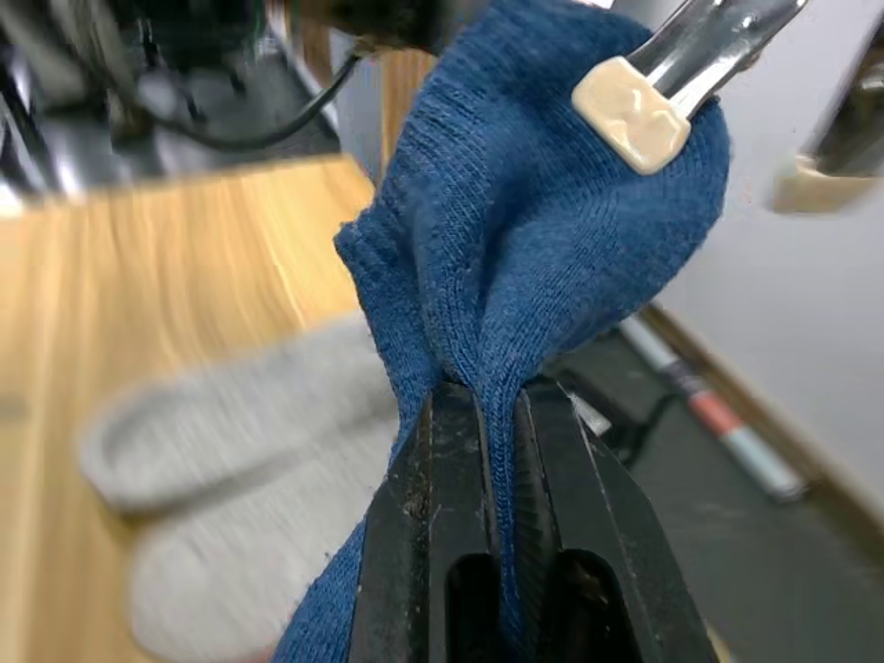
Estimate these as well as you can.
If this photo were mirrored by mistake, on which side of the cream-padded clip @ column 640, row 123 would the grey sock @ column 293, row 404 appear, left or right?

right

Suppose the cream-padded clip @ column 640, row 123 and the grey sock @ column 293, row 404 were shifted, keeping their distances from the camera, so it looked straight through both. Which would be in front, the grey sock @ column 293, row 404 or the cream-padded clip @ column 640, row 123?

the cream-padded clip

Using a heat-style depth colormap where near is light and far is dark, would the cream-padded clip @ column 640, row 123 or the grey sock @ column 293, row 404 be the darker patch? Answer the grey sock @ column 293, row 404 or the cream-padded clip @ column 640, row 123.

the grey sock

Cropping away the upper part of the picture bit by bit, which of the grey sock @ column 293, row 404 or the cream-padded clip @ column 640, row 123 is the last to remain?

the grey sock

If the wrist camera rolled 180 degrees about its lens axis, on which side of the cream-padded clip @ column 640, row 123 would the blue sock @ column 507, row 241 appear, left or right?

right

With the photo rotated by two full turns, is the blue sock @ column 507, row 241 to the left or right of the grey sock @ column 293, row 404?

right

